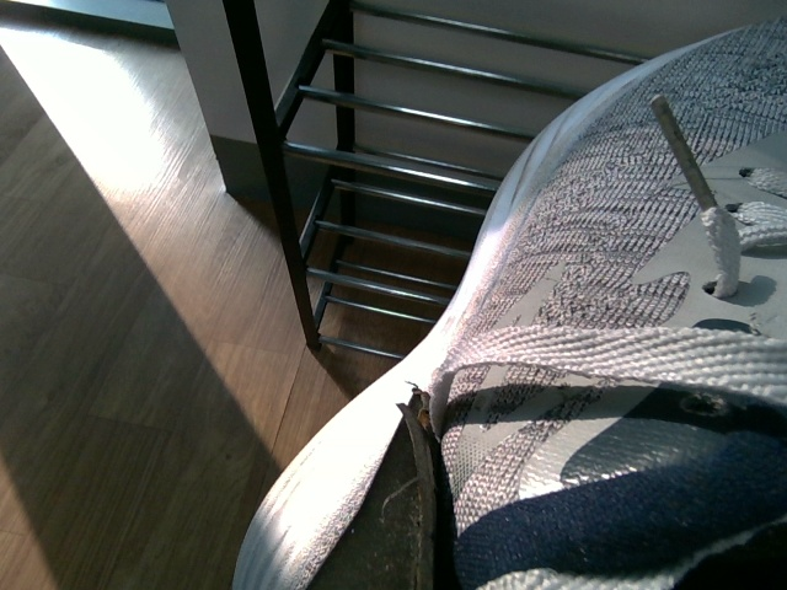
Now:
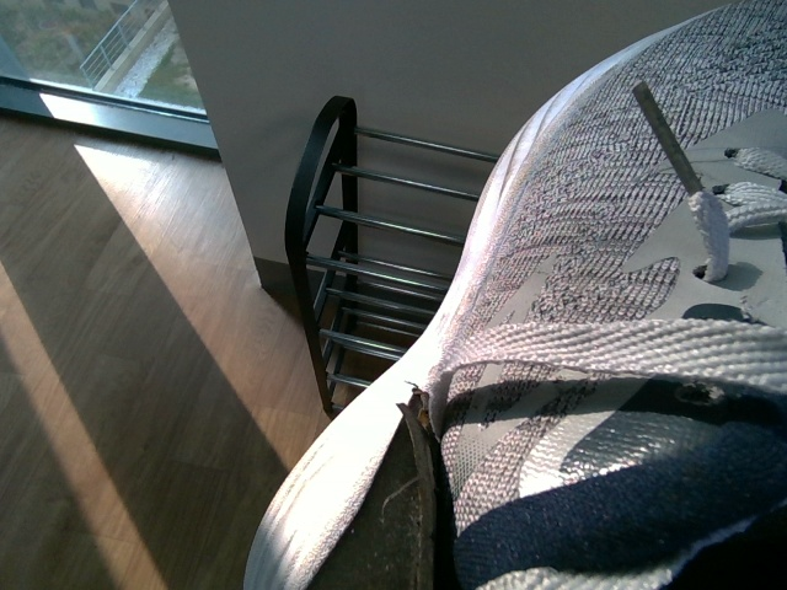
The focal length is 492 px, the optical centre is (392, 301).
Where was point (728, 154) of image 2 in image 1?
moved
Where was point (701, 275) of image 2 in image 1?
moved
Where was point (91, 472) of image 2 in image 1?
hidden
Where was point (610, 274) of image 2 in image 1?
moved
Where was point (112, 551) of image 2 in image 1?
hidden
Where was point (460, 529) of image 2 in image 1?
on the gripper
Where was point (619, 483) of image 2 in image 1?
on the gripper
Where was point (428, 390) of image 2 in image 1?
on the gripper
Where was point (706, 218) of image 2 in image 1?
moved
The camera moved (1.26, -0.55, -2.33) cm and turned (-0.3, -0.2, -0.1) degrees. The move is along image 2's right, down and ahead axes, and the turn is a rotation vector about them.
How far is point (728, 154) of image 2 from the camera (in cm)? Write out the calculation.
In image 1: it moved, so can't triangulate
Depth by eye ≈ 9.8 cm
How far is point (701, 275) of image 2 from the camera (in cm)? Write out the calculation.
In image 1: it moved, so can't triangulate
Depth by eye ≈ 7.6 cm
